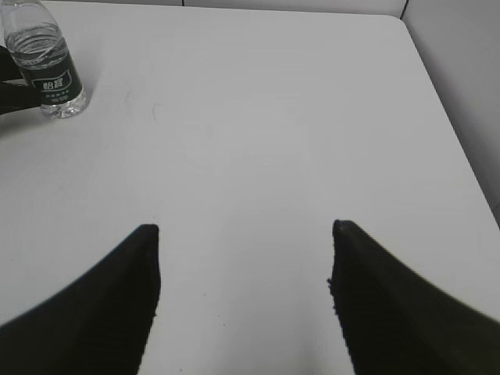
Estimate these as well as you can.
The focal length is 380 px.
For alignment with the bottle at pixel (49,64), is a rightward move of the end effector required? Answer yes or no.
no
